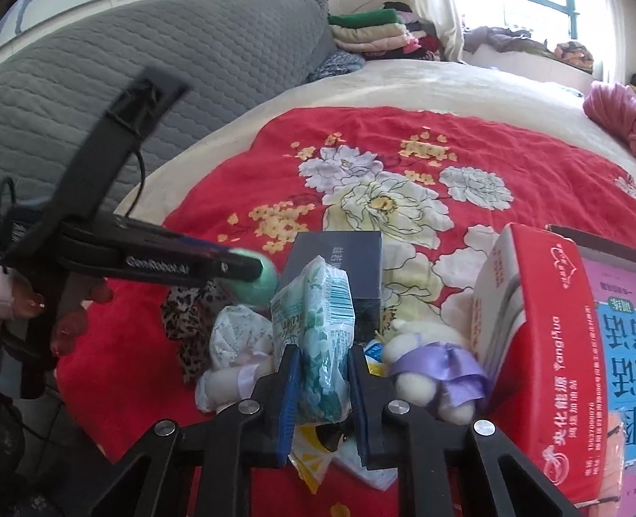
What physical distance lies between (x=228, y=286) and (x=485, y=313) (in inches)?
7.62

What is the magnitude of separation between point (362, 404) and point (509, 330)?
10.0 cm

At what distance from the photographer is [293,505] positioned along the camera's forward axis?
0.133 metres

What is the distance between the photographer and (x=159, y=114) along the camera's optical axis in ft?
0.352

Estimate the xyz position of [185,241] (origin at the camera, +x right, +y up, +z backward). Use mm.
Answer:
(-104, 14, -202)

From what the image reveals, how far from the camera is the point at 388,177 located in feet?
1.252

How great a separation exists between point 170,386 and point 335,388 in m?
0.187

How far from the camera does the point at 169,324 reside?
202 millimetres

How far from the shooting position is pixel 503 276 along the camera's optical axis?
148mm

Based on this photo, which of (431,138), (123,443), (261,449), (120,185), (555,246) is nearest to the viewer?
(261,449)

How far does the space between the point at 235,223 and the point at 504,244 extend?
0.309m

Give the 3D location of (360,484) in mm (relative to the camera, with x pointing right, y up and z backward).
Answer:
(26, -145, -136)

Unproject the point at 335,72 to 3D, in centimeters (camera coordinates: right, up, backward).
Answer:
(7.4, 87.9, -110.2)

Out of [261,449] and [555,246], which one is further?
[555,246]

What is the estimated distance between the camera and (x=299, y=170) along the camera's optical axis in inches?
17.72

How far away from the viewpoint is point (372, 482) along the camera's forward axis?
5.04 inches

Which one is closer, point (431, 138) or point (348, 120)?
point (431, 138)

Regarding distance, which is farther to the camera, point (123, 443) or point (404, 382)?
point (123, 443)

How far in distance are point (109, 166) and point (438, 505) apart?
6.55 inches

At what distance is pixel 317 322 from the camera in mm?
122

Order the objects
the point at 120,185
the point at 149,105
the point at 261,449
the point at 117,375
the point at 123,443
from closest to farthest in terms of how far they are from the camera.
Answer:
the point at 261,449, the point at 149,105, the point at 123,443, the point at 117,375, the point at 120,185

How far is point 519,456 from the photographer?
4.5 centimetres

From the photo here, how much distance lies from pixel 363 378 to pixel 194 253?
0.098 metres
